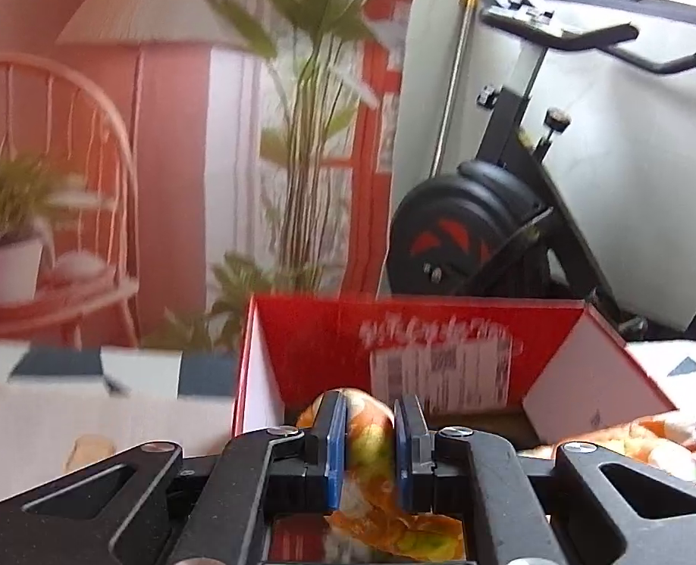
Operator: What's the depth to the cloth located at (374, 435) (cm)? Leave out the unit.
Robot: 12.1
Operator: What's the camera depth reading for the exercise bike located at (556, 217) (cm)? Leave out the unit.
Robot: 99.7
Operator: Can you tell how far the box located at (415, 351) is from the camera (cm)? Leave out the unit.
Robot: 45.0
